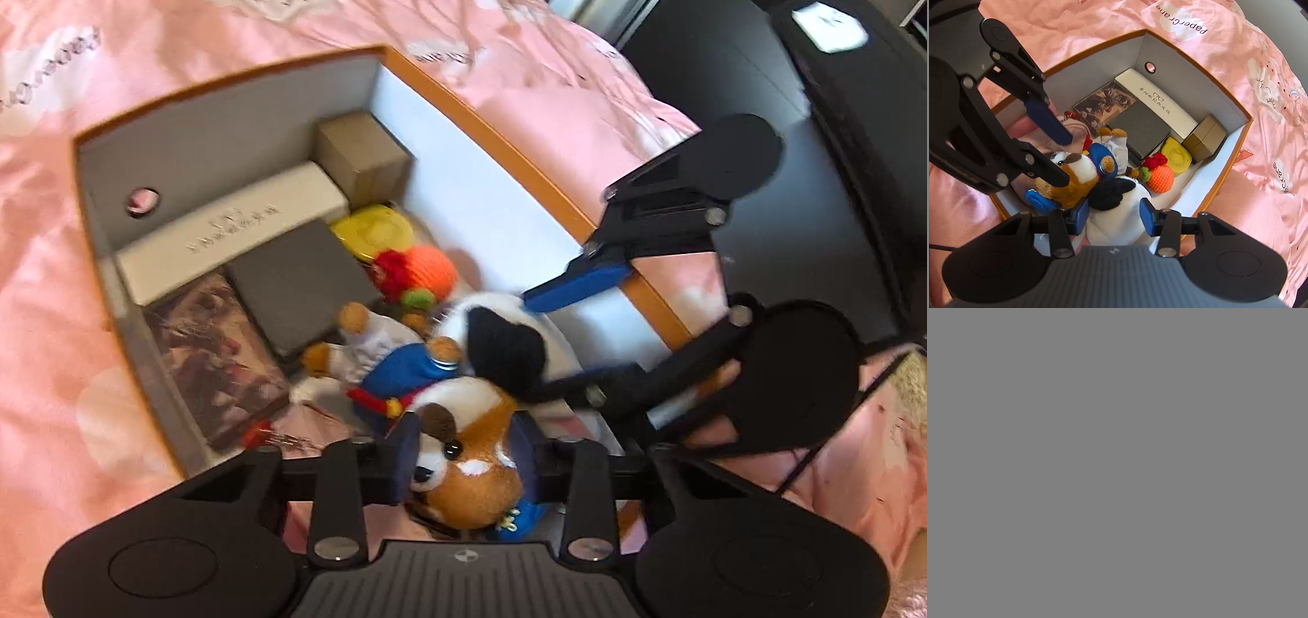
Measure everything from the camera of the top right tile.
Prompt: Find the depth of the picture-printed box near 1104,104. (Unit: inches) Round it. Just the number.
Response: 11

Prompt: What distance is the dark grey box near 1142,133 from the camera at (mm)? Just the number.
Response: 279

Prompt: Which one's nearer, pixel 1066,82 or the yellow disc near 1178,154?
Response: pixel 1066,82

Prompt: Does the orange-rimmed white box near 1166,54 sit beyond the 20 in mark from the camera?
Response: No

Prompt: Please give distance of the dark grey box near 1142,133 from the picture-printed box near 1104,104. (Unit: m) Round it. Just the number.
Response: 0.08

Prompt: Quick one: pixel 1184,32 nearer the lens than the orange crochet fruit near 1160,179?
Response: No

